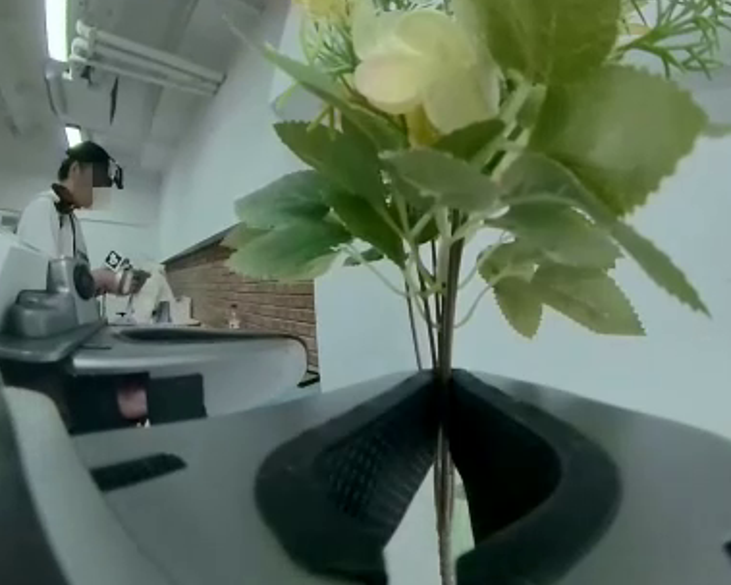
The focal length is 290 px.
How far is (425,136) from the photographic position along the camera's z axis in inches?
3.34

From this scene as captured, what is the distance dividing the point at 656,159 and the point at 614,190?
1.6 cm

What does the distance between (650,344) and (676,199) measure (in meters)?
0.27

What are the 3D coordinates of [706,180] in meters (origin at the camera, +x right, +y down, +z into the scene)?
(0.514, -0.149, 0.228)

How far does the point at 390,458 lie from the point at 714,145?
1.922 ft

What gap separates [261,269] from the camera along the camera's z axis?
0.397 feet

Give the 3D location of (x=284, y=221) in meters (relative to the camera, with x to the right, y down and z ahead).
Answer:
(-0.034, -0.028, 0.119)

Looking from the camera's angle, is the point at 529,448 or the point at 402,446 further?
the point at 402,446

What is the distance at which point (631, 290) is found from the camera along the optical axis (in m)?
0.38

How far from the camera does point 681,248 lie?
29.1cm

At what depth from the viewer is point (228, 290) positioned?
6.491 ft

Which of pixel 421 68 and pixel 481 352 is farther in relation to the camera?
pixel 481 352

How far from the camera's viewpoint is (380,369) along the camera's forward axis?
0.68m

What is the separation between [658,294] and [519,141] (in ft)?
1.72

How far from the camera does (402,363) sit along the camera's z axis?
0.63 meters

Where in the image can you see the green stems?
(444, 321)

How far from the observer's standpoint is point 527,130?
69 mm
